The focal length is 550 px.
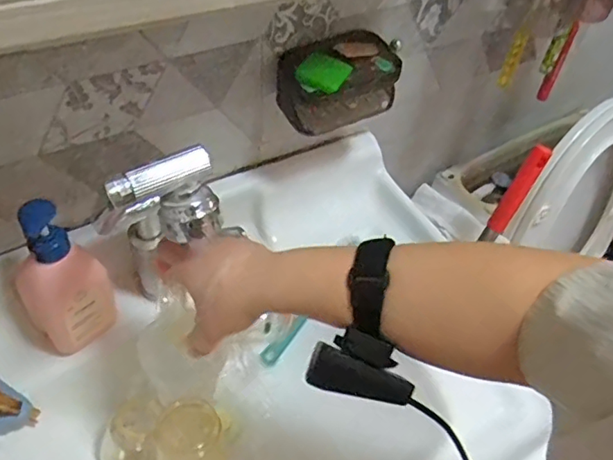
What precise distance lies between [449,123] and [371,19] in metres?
0.305

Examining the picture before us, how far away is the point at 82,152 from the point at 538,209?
0.650m

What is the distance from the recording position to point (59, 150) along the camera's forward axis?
22.52 inches

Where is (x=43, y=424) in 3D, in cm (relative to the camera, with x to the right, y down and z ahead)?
(-29.5, 21.8, 61.7)

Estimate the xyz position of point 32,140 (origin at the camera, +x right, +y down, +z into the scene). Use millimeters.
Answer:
(-272, -89, 548)

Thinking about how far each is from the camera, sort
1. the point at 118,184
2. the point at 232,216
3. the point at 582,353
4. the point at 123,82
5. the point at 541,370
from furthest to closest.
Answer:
the point at 232,216, the point at 123,82, the point at 118,184, the point at 541,370, the point at 582,353

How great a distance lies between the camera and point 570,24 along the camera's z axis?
0.668m

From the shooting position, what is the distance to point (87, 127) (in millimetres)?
569

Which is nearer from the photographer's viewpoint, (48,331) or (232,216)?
(48,331)

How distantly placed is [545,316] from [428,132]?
2.098 feet

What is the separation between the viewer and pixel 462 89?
0.862 m

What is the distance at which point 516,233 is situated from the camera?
0.836 metres

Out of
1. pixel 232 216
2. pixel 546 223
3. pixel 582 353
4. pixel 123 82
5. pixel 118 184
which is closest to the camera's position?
pixel 582 353

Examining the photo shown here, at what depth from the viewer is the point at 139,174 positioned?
0.394 m

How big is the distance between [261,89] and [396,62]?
160mm

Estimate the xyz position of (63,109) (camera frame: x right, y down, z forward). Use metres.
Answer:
(-0.238, -0.119, 0.540)

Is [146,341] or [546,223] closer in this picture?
[146,341]

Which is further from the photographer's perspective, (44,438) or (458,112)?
(458,112)

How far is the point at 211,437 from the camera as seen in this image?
58.3 centimetres

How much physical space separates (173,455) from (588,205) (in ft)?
2.608

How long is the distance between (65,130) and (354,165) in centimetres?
39.4

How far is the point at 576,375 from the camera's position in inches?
11.60

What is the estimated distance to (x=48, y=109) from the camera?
20.96 inches
